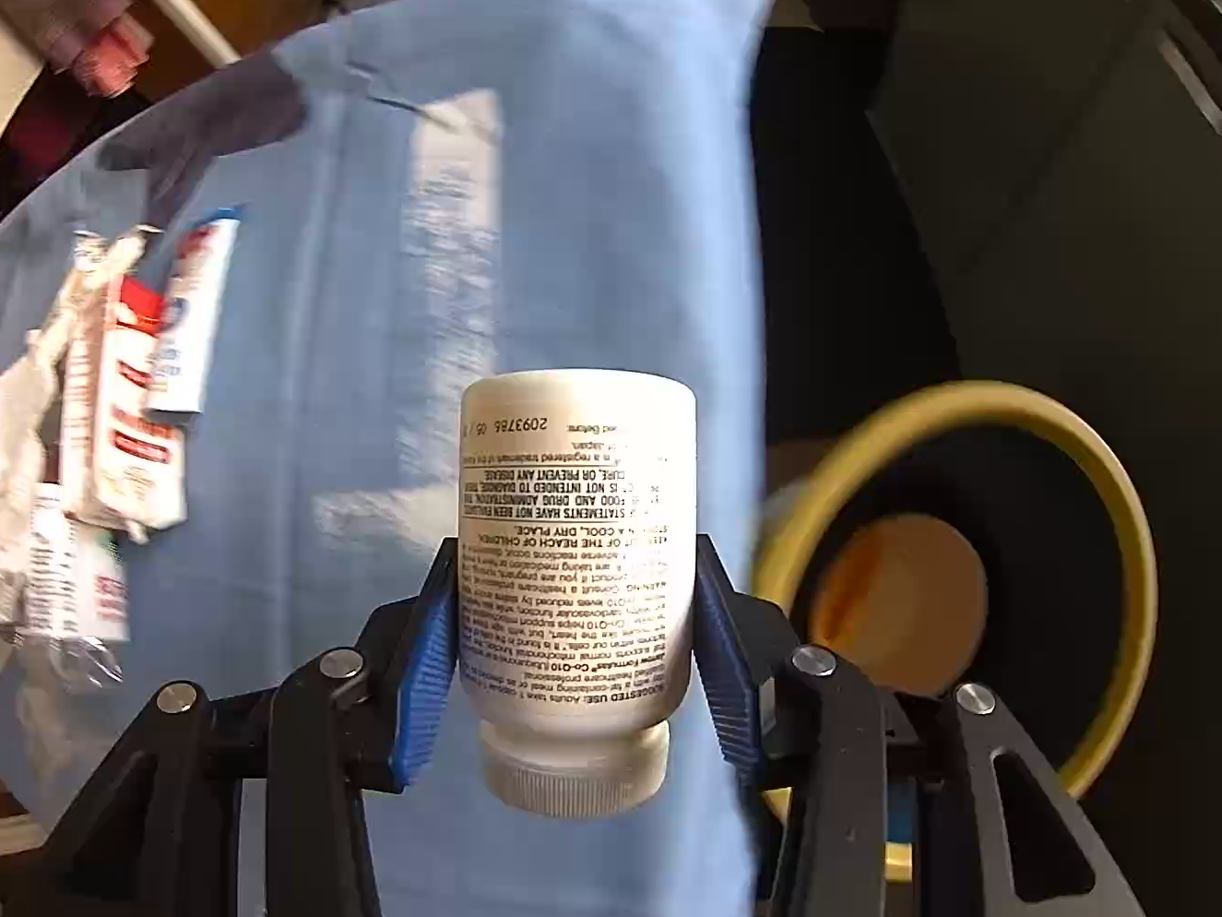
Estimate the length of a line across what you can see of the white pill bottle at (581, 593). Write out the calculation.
Actual size ≈ 4.3 cm
Endpoints: (456, 593), (694, 593)
Apparent size = 694 − 456 = 238 px
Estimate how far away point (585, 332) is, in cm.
19.9
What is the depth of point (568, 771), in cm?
8.7
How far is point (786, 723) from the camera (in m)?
0.068
